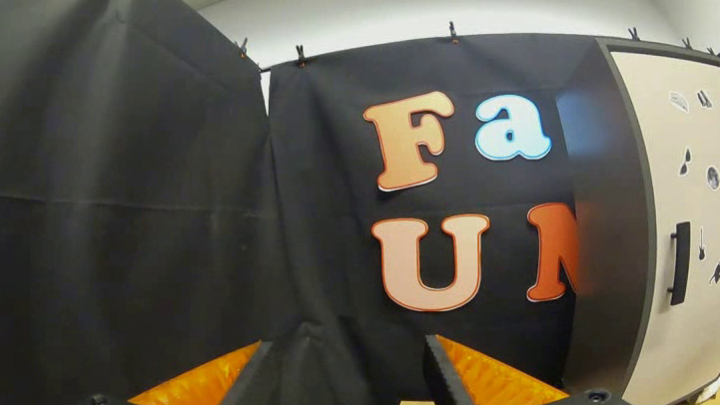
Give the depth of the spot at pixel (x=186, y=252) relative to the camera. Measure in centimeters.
54.5 cm.
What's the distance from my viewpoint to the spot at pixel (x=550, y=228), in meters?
0.783 m.
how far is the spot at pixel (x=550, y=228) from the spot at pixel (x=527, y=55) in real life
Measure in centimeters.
66.2 cm.
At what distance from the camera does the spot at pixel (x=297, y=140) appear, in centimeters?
102.0 cm.
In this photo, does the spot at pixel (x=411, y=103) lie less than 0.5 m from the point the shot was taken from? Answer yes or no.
No.
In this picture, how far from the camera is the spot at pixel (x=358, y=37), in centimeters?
108.8 cm.
